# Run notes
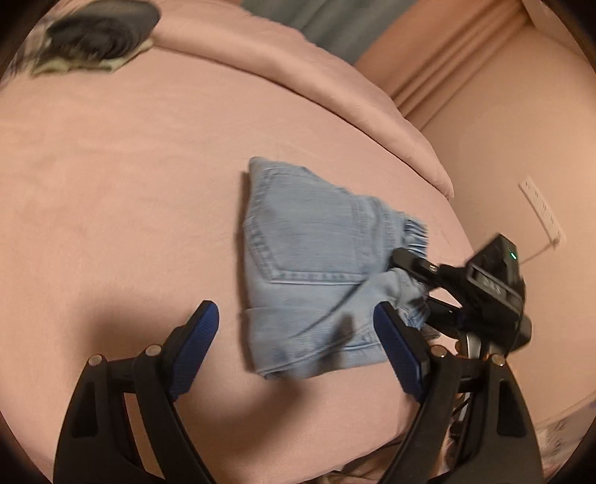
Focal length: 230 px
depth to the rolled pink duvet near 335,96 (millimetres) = 458
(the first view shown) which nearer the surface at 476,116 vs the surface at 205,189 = surface at 205,189
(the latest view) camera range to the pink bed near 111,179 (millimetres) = 129
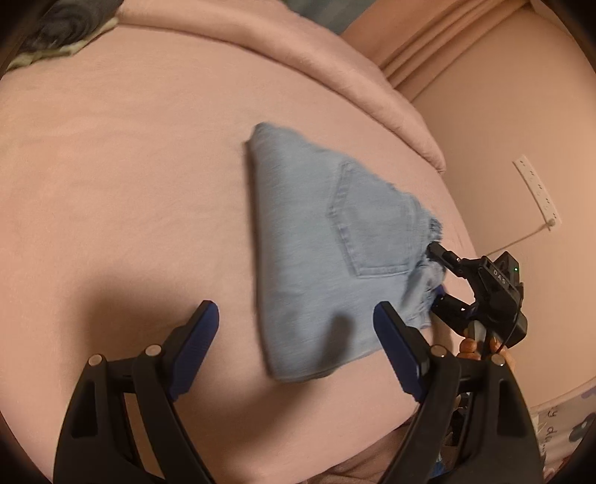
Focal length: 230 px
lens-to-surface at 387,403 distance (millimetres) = 163
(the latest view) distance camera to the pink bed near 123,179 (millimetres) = 116
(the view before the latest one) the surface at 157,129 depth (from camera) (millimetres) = 181
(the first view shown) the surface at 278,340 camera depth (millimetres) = 124
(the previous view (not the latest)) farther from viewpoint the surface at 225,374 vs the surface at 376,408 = surface at 376,408
